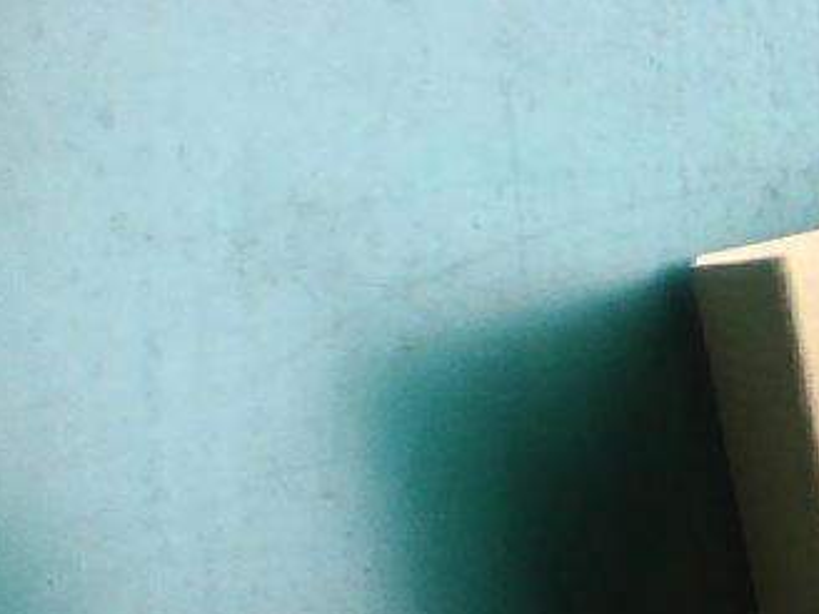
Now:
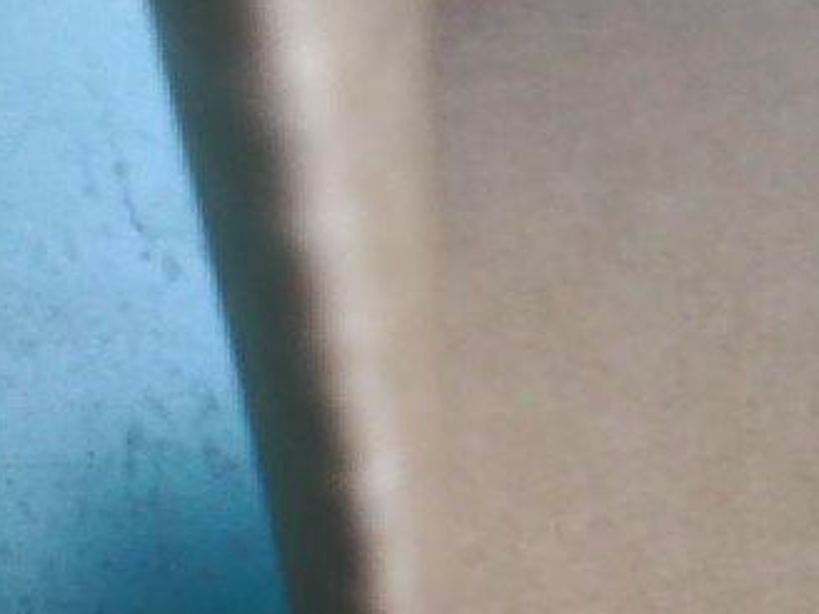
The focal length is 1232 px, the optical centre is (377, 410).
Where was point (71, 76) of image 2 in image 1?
out of view
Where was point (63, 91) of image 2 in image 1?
out of view
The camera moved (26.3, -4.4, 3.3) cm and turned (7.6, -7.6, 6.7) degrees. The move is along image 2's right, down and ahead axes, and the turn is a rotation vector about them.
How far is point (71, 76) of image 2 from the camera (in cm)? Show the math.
Same point in image 1: out of view, so can't triangulate
Depth: about 32.2 cm
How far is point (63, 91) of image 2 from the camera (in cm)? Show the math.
Same point in image 1: out of view, so can't triangulate
Depth: about 32.0 cm
